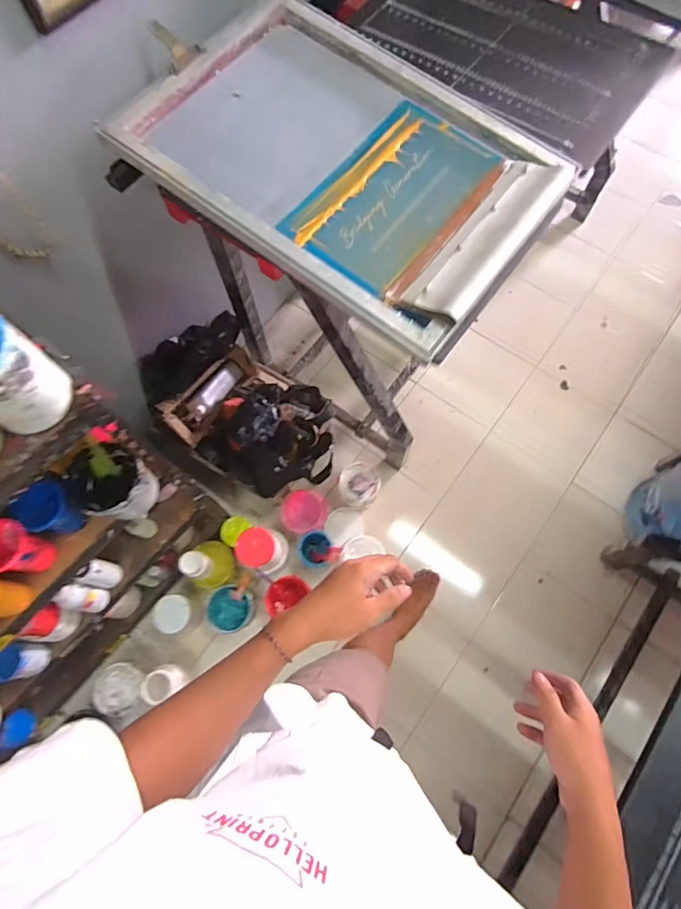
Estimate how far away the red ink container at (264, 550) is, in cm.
129.7
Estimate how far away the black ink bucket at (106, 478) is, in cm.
87.2
